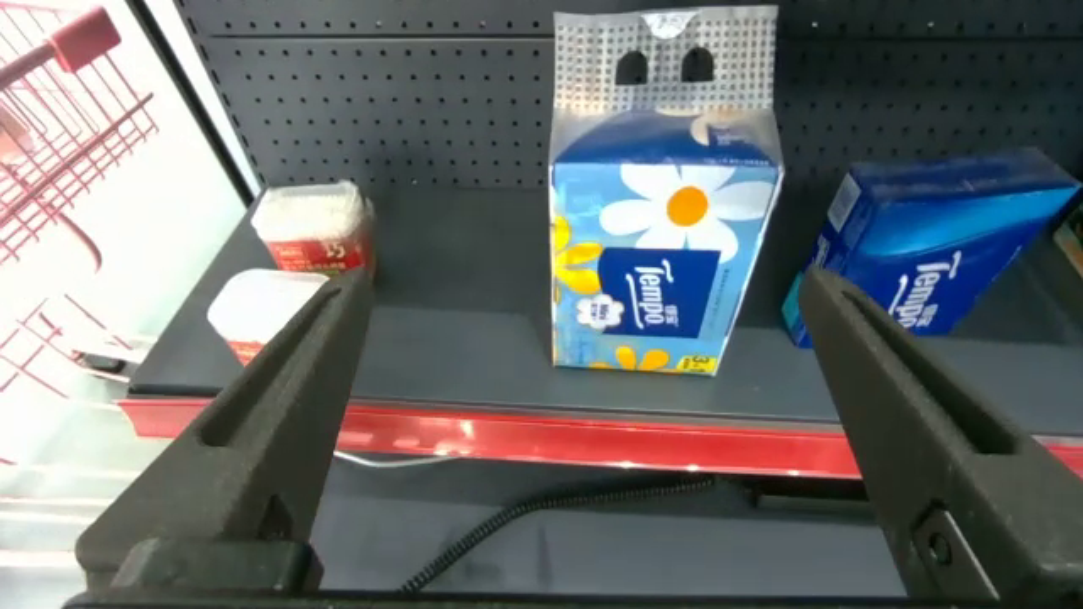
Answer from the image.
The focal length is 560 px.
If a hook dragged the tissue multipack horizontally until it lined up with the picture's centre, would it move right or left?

Left.

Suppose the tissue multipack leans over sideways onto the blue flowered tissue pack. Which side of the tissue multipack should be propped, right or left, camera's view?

Left.

